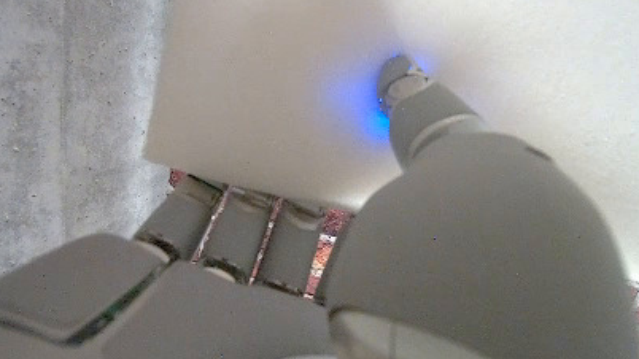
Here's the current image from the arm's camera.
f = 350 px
How far are the spot at pixel (x=69, y=57) and the spot at pixel (x=88, y=212) from each other (centimeters)?
23.8
What is the distance between the camera and the spot at pixel (x=88, y=212) (centimeters)?
60.5
How far is the spot at pixel (x=27, y=129) from where the picture was taken (centimeters)?
47.2
Relative to the spot at pixel (x=69, y=57), how far back does the spot at pixel (x=142, y=27) sit (centimeters)?
14.5
How far away does the spot at pixel (x=59, y=10) sit from the point where this was shot (centimeters)?
48.9
What's the camera's distance to the spot at pixel (x=5, y=77) (centimeters)?
43.1
For this image, is the spot at pixel (x=115, y=231) less than 40 cm away from the camera? Reply YES or NO.
NO.
Quick check: how far is the spot at pixel (x=59, y=10) from the spot at pixel (x=115, y=231) (centimeters)?
37.1
